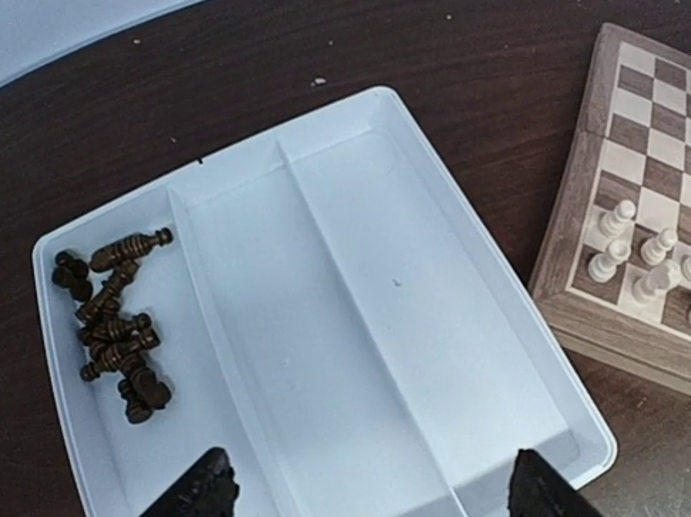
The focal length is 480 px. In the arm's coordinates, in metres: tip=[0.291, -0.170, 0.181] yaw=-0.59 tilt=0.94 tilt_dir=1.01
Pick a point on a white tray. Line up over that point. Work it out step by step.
White tray: pixel (383, 301)
Spot straight below the gripper: (387, 476)
Error right in the picture ~ -0.002 m
Error up in the picture ~ 0.103 m
Picture right, in the arm's axes = (cos(yaw), sin(yaw)) = (cos(-0.59), sin(-0.59)) = (0.831, -0.556)
Picture up, in the arm's axes = (-sin(yaw), cos(yaw)) = (0.556, 0.831)
Move = error right * picture right + error up * picture up = -0.002 * (0.831, -0.556) + 0.103 * (0.556, 0.831) = (0.056, 0.087) m
Goal = tip + move = (0.291, -0.170) + (0.056, 0.087) = (0.347, -0.083) m
Length of the move = sqrt(0.056**2 + 0.087**2) = 0.103 m
Lined up before moving (within 0.02 m)? 0.103 >= 0.02, so no
